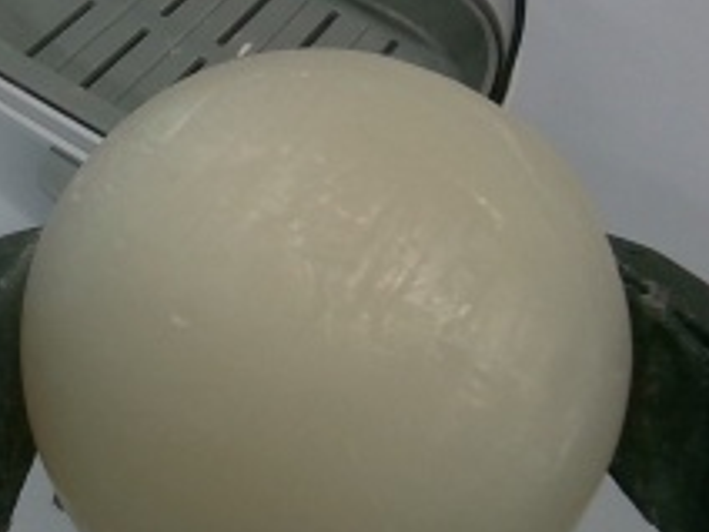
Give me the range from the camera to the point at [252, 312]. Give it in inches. ~2.7 inches
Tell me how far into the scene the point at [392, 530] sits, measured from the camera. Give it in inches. ~2.7 inches
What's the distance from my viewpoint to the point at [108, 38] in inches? ~6.3 inches
